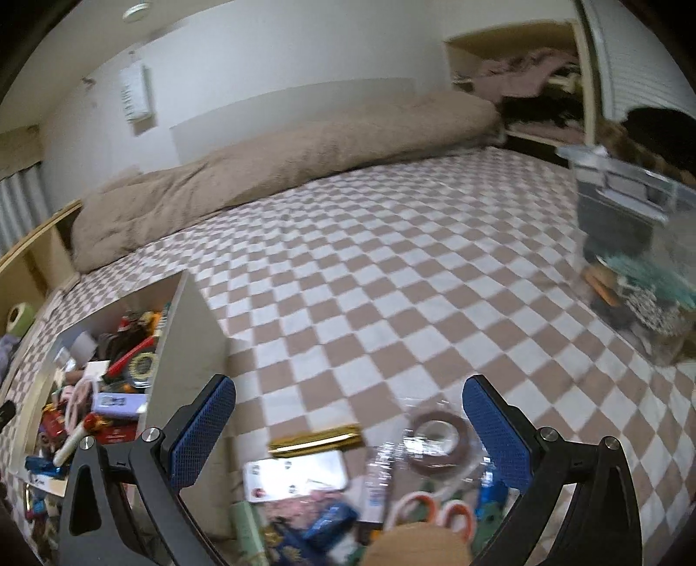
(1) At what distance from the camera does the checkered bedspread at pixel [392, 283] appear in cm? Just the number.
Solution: 36
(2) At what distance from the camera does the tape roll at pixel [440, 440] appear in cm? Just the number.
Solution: 17
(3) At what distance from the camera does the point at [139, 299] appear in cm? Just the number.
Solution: 26
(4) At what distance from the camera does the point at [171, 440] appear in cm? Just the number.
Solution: 6
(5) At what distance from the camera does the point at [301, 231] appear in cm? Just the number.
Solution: 55
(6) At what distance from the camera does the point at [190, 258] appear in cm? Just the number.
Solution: 56
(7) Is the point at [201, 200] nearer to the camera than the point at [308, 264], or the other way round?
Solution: point at [308, 264]
